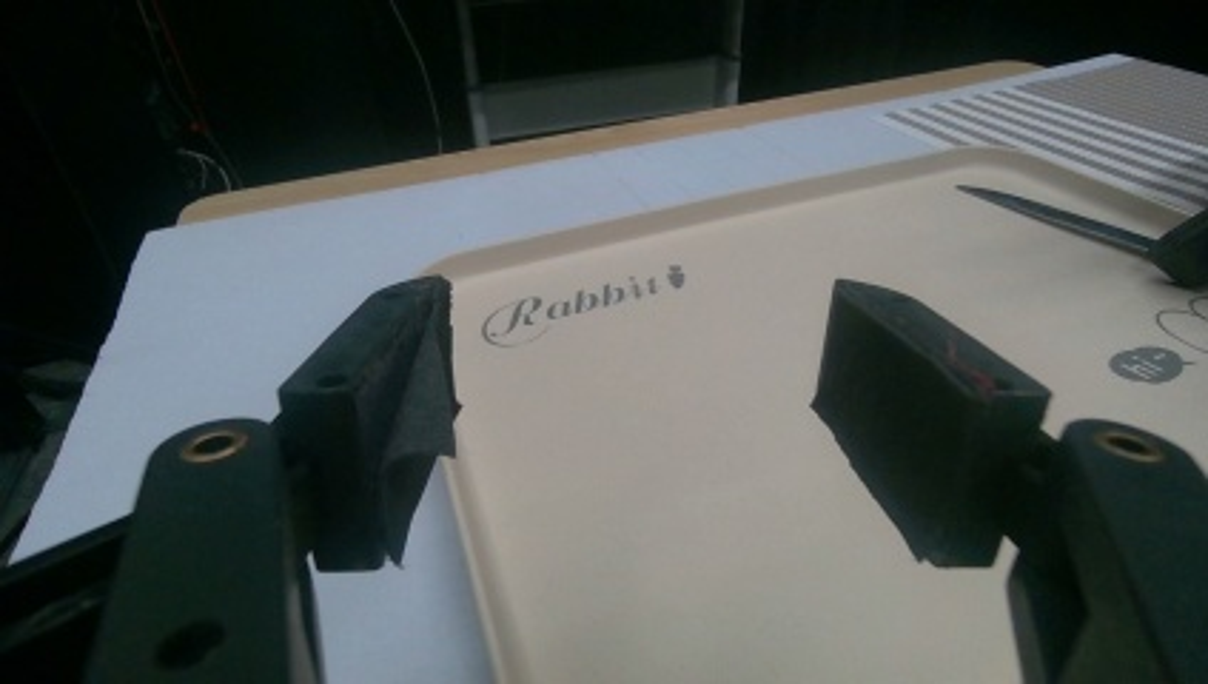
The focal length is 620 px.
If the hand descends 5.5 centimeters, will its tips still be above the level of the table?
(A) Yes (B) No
A
